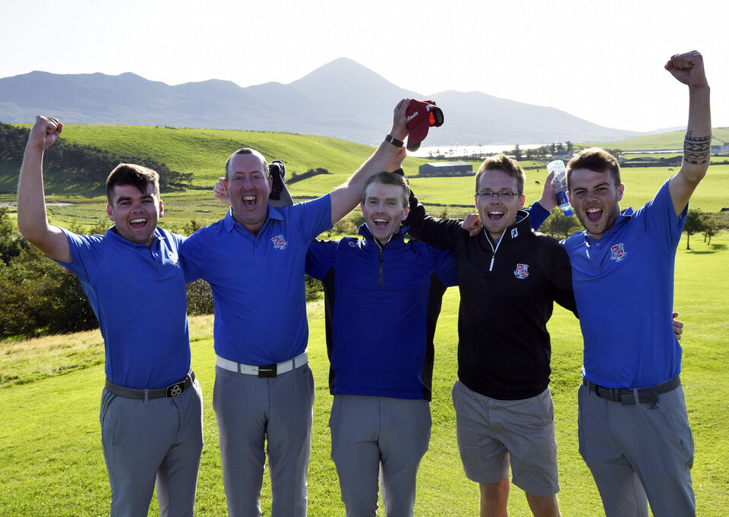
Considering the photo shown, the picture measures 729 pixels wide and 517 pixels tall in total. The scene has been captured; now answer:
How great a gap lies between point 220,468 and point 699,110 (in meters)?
6.76

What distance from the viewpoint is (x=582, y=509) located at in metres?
5.99

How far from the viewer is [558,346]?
10805 millimetres

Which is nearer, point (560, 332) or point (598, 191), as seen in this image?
point (598, 191)

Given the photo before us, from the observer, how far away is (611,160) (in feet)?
14.1

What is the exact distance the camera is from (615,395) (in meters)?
4.02

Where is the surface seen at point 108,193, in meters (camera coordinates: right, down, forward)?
(-2.22, -0.56, 4.48)

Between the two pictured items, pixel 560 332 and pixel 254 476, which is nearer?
pixel 254 476

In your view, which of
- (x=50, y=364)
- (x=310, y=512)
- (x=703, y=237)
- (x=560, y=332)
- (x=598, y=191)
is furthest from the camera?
(x=703, y=237)

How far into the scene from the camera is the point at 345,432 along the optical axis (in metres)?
4.43

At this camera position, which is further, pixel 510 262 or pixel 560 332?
pixel 560 332

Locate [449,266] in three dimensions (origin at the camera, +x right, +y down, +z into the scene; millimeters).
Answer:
(778, 76, 4703)

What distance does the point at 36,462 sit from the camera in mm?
7262

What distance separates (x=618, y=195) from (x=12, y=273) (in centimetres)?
3606

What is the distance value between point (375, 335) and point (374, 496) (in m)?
1.37

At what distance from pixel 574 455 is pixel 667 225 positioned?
14.4 feet

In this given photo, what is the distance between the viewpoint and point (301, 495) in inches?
187

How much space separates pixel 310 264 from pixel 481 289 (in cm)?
160

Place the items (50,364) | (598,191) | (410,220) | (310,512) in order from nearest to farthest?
(598,191)
(410,220)
(310,512)
(50,364)

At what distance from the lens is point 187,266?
4.78 meters

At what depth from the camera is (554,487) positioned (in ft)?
14.8

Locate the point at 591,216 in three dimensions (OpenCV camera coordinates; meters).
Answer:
(1.89, -0.35, 4.31)

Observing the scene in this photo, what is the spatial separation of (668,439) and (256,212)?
3808 millimetres
